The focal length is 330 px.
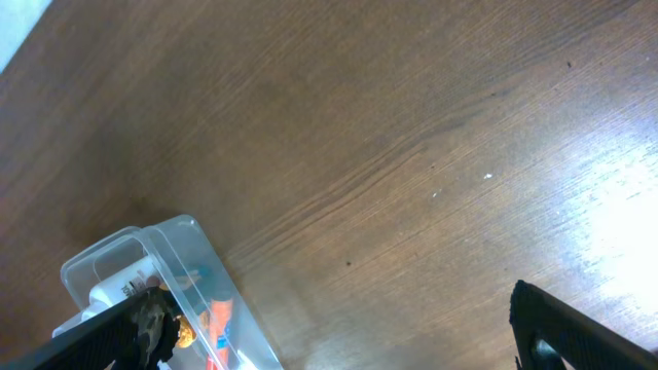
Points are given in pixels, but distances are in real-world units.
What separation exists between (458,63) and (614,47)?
13.3 cm

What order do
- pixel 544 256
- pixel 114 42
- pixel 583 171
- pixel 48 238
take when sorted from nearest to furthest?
pixel 583 171
pixel 544 256
pixel 114 42
pixel 48 238

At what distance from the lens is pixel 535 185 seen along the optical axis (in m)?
0.34

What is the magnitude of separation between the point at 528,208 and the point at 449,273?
0.356ft

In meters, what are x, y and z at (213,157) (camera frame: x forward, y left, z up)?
(0.408, 0.138, 0.032)

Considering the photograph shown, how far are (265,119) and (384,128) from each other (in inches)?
5.30

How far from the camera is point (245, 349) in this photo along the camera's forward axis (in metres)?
0.42

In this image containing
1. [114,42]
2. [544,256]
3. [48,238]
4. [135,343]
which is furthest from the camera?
[48,238]

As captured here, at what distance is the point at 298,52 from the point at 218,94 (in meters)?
0.11

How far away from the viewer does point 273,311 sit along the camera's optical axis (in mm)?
435

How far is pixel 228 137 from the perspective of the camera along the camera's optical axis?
0.40 metres

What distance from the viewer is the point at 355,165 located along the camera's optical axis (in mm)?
371

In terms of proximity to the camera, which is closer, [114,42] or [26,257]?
[114,42]

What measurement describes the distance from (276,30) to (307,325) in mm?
356

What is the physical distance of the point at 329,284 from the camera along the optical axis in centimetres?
40.9

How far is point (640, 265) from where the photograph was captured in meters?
0.33

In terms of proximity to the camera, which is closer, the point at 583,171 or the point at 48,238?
the point at 583,171

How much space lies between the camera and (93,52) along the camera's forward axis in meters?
0.42

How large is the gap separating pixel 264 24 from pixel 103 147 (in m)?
0.28

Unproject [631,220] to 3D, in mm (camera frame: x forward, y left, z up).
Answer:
(323, -299, -36)

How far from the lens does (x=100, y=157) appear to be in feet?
1.46

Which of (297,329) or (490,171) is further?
(297,329)

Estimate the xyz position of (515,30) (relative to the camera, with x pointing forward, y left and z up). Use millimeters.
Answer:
(311, -178, 145)
